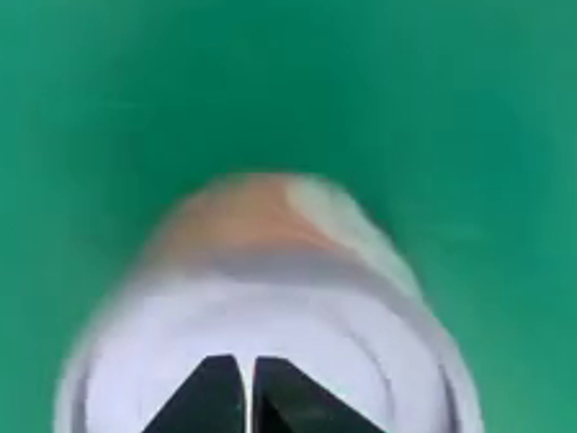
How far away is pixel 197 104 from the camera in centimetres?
19.5

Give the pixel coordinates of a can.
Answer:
(264, 307)

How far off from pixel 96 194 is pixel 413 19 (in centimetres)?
8.3

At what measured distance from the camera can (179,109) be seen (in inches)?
7.71

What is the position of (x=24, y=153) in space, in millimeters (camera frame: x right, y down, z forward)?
(-64, -15, 199)

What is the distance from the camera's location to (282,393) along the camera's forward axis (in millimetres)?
93

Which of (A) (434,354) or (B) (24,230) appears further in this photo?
(B) (24,230)

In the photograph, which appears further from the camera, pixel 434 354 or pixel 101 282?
pixel 101 282

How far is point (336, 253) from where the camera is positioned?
0.545ft

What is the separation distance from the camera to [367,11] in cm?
19.1

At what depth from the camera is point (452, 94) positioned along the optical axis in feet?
0.634

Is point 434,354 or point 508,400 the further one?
point 508,400

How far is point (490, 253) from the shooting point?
0.200 meters

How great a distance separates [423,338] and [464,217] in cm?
4.0

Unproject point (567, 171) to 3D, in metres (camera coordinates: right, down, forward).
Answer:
(0.061, -0.010, 0.196)

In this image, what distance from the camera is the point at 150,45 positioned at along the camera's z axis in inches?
7.61

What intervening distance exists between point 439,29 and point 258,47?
4.0 cm

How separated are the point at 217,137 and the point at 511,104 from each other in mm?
66
